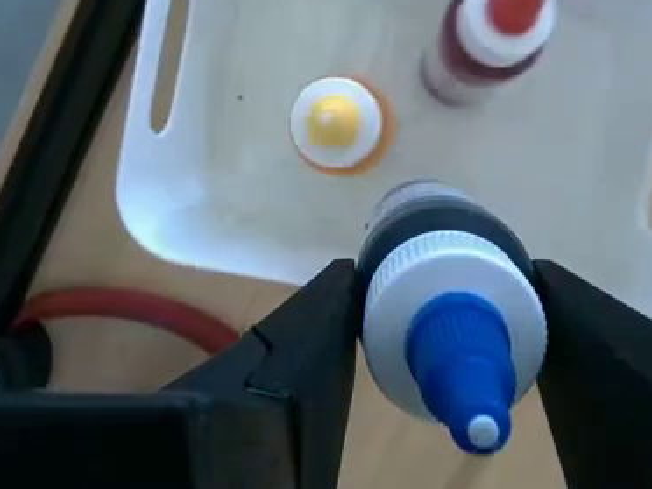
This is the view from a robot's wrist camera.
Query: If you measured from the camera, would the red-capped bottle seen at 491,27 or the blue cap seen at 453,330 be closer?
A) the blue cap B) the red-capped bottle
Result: A)
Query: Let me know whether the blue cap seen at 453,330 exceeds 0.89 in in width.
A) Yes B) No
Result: B)
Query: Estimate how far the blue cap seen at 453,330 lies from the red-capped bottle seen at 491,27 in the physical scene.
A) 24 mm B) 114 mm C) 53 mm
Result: B)
